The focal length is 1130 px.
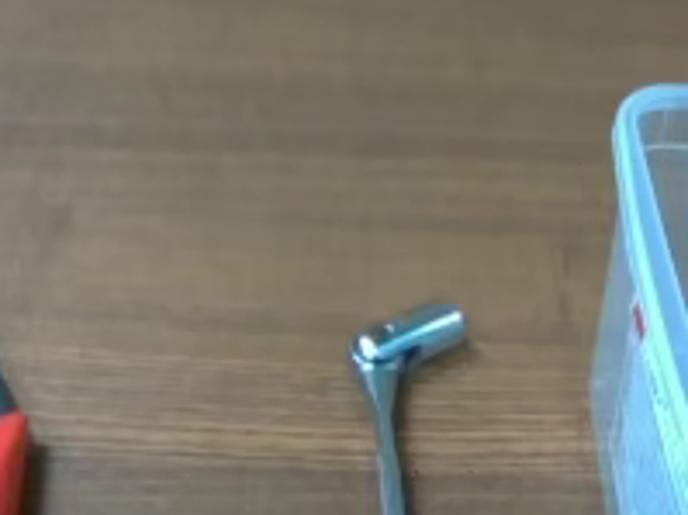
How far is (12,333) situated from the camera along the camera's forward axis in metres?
0.34

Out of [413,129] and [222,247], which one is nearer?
[222,247]

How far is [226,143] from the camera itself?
417 millimetres

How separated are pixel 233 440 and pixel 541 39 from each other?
25.5 centimetres

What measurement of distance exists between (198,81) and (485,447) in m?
0.20

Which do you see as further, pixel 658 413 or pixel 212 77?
pixel 212 77

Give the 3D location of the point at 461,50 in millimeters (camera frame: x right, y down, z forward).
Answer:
(51, -89, 477)

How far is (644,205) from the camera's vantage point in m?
0.23

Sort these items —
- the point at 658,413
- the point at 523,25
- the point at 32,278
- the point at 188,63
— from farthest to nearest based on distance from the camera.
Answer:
the point at 523,25 → the point at 188,63 → the point at 32,278 → the point at 658,413

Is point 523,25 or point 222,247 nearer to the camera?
point 222,247

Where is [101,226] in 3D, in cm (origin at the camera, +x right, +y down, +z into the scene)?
(-7.6, -1.1, 37.9)

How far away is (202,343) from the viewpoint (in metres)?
0.34

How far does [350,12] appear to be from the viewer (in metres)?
0.49

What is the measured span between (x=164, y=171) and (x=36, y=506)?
0.458 feet

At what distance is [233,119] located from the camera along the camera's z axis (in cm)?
42.9

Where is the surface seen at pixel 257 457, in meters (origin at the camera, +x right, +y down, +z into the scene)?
(-0.021, 0.052, 0.310)

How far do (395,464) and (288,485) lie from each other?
28mm

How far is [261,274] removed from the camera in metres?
0.36

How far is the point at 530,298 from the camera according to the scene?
1.186ft

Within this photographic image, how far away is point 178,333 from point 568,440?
0.12 meters

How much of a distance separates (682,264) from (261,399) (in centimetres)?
12.4

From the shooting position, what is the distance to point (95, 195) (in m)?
0.39

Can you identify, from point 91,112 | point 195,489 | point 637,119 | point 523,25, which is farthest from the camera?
point 523,25
